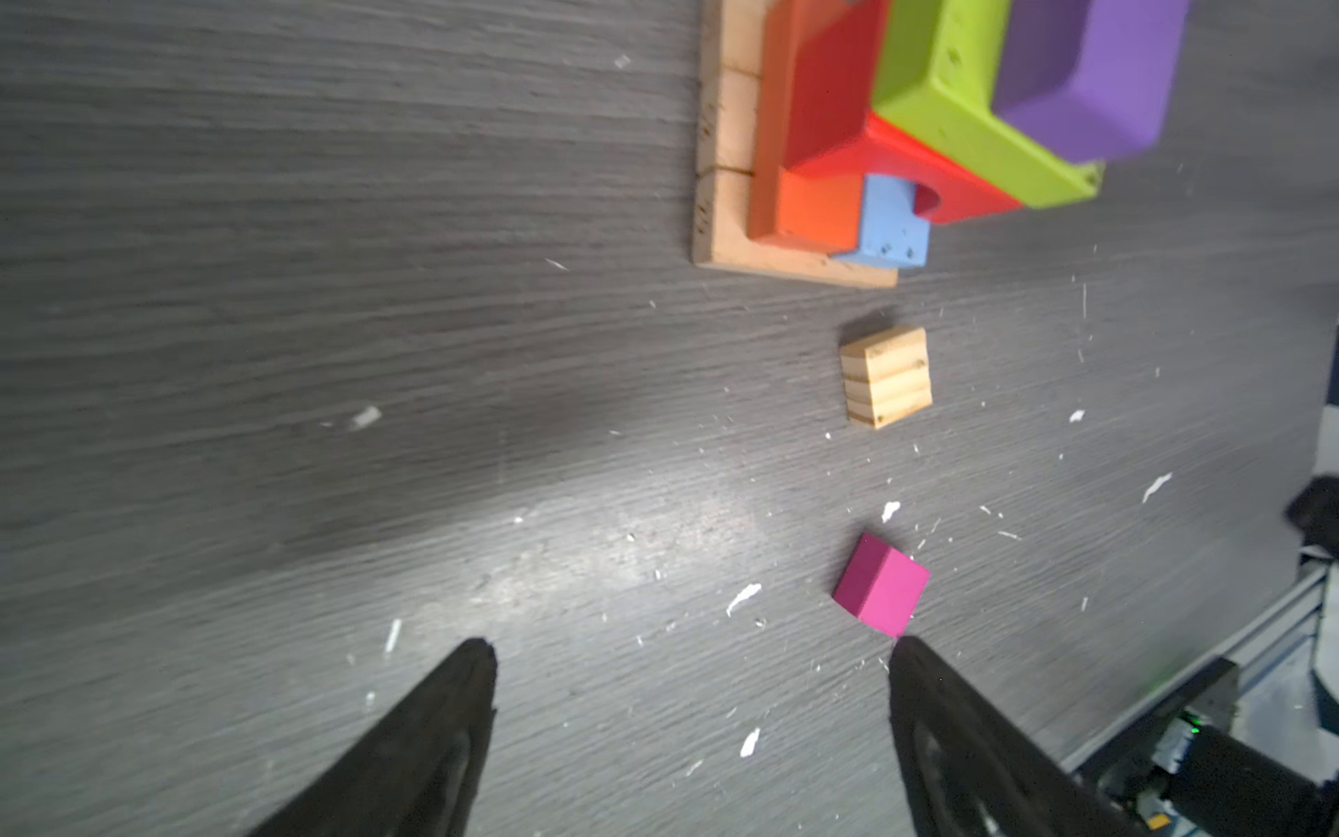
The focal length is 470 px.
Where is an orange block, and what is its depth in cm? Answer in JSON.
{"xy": [802, 213], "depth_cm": 13.0}
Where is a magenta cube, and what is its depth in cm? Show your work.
Pixel: (881, 588)
Endpoints: (846, 568), (916, 604)
Apparent size = √((916 - 846)² + (604 - 568)²) = 79 px
Real size ≈ 3.2 cm
Depth = focal length · real size / apparent size = 470 · 3.2 / 79 = 19.0 cm
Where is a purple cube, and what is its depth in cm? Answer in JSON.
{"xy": [1090, 54], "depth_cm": 8.0}
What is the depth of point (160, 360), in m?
0.10
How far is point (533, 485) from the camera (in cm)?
13.9
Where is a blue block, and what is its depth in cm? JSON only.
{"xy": [895, 234], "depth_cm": 14.4}
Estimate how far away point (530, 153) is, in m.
0.13
